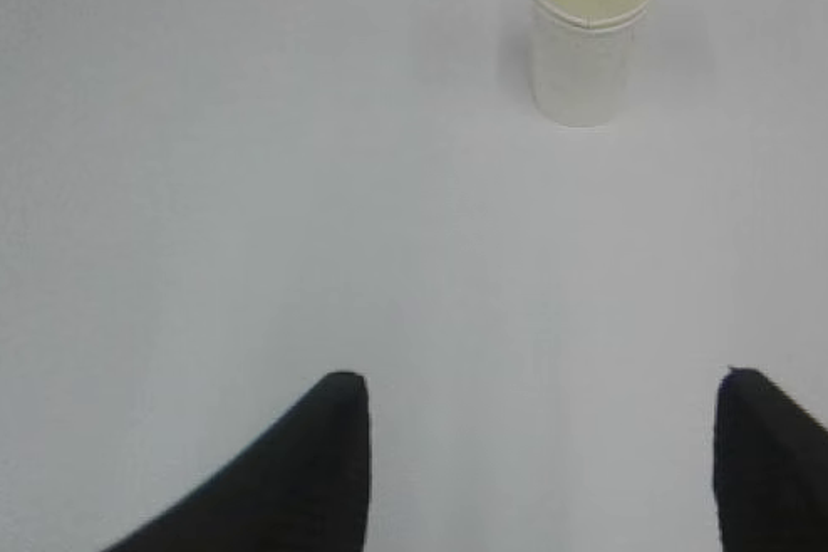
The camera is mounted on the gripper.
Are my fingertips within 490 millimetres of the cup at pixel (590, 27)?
yes

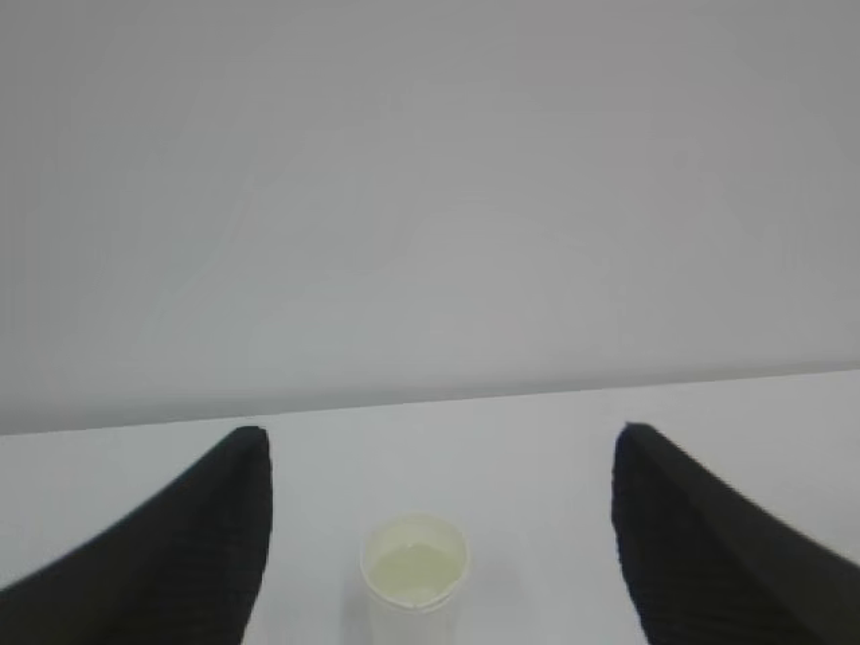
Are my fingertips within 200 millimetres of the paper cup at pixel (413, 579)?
no

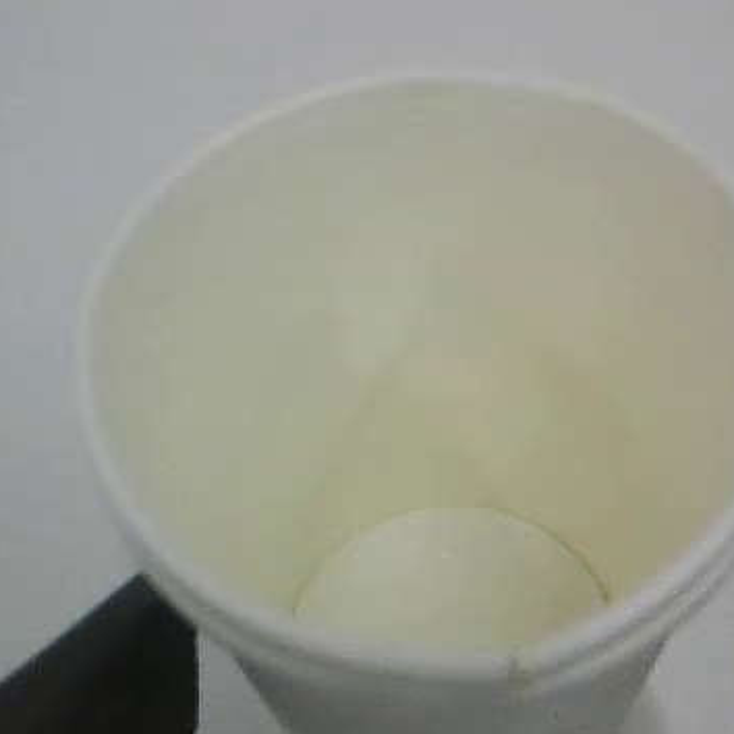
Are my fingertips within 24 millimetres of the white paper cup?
no

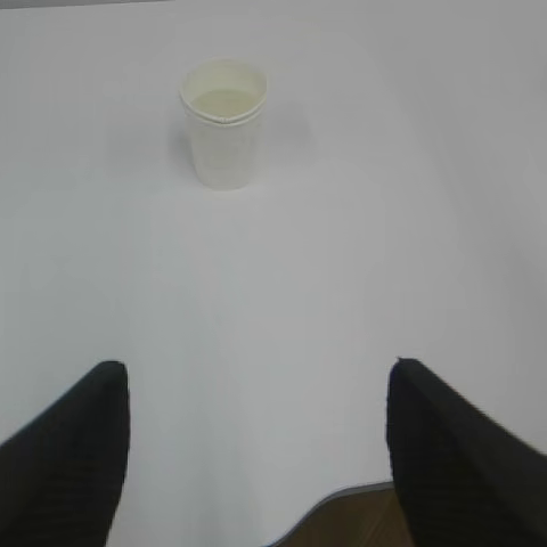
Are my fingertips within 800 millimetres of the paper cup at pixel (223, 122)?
yes

